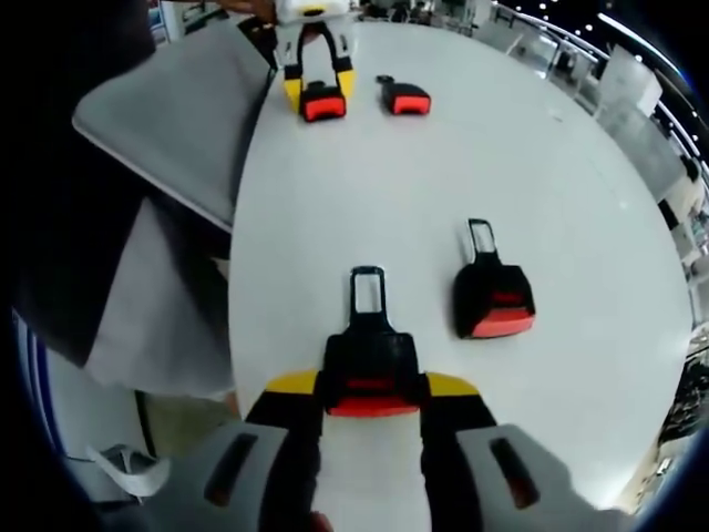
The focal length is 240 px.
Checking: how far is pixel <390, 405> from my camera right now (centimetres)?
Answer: roughly 11 centimetres
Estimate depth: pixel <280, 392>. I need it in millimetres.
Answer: roughly 81 millimetres
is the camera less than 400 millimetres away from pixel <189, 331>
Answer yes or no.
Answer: yes
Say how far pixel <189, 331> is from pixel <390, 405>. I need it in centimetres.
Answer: roughly 22 centimetres
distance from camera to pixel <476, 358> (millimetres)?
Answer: roughly 135 millimetres
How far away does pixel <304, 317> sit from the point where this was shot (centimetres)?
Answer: roughly 14 centimetres
